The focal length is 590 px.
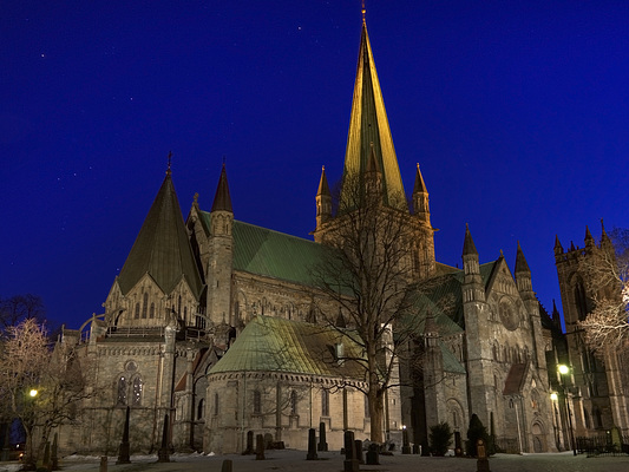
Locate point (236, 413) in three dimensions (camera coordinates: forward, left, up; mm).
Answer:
(35087, 4597, -10501)

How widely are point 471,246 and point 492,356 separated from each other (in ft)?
34.5

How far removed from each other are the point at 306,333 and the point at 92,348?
1541 centimetres

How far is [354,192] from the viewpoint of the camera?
29.4 m

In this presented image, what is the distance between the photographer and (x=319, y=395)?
125 feet

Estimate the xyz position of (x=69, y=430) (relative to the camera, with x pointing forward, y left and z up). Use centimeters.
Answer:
(4136, 1697, -1343)

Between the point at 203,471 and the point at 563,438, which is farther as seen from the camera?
the point at 563,438

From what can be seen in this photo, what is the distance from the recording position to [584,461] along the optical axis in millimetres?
22522

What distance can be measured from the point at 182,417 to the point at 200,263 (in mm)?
14866

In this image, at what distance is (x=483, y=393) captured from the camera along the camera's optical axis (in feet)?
164

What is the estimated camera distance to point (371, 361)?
88.8 ft

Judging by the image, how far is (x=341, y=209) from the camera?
101 feet

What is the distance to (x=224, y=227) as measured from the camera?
5049 centimetres

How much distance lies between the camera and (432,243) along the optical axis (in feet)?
235

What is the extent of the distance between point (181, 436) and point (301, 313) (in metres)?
17.3

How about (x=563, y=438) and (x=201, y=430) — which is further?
(x=563, y=438)

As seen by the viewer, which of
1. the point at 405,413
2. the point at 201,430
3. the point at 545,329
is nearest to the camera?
the point at 201,430

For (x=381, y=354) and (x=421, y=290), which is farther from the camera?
(x=381, y=354)

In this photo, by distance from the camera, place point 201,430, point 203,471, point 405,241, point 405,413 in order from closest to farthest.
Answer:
point 203,471
point 405,241
point 201,430
point 405,413

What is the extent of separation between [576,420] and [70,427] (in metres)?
50.4

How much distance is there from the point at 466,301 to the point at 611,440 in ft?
67.2

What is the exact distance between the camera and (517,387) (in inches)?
2049

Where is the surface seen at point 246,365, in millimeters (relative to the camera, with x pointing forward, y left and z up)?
(36511, 4201, -7947)
